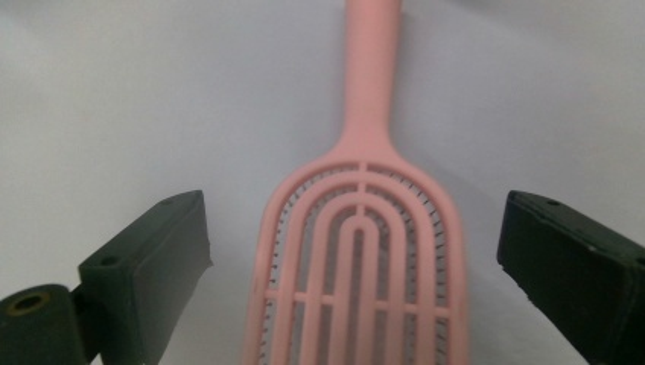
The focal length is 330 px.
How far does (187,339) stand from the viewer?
155mm

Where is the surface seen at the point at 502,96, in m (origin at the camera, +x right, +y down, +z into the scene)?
(0.088, -0.041, 0.160)

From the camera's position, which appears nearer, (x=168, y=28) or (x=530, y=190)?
(x=530, y=190)

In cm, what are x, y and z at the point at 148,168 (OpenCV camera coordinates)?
(-9.9, -0.8, 18.7)

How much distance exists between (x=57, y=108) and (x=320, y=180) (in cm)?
19.6

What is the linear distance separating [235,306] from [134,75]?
0.524 feet

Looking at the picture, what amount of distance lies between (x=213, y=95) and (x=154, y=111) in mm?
39

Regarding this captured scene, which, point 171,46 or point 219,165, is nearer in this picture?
point 219,165

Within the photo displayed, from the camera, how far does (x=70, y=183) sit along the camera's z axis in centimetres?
19.5

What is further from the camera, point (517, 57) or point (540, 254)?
point (517, 57)

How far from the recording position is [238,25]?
20.6cm

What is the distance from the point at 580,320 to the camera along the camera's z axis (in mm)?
64

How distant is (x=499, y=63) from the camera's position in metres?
0.165

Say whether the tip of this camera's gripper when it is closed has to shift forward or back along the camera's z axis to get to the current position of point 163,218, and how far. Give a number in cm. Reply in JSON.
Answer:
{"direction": "back", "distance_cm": 3.4}

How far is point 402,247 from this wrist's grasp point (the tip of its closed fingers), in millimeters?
27

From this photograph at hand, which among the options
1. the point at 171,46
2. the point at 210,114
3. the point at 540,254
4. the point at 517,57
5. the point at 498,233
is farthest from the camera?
the point at 171,46

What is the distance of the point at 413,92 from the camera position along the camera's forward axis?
6.69 inches

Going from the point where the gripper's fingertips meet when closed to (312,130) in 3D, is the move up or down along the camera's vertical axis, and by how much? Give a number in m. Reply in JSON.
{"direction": "up", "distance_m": 0.034}

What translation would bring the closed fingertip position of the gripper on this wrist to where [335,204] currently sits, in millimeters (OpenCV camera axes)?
(-4, 2, 15)

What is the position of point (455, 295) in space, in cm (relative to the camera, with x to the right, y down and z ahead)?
(4.3, 3.7, 10.7)

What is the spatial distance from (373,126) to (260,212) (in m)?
0.070

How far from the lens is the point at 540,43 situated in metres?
0.164

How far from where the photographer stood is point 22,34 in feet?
0.803

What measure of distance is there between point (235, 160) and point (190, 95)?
0.179 feet

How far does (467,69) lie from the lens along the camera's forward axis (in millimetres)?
168

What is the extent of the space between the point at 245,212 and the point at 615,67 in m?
0.189

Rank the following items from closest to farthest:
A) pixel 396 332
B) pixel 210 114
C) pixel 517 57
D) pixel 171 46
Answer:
1. pixel 396 332
2. pixel 517 57
3. pixel 210 114
4. pixel 171 46
